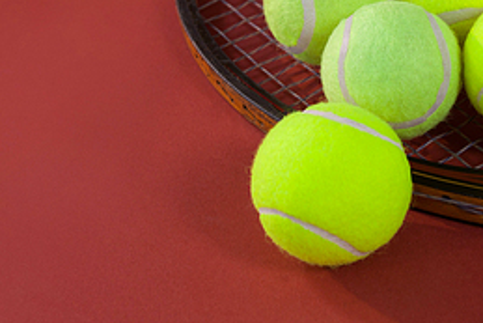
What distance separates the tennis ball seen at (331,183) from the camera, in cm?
44.3 cm
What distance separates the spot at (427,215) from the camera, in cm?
50.6 cm
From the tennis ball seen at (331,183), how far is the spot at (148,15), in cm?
22.2 cm
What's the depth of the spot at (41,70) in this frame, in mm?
589 mm
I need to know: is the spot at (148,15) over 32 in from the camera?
no
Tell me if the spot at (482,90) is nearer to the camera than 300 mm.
no
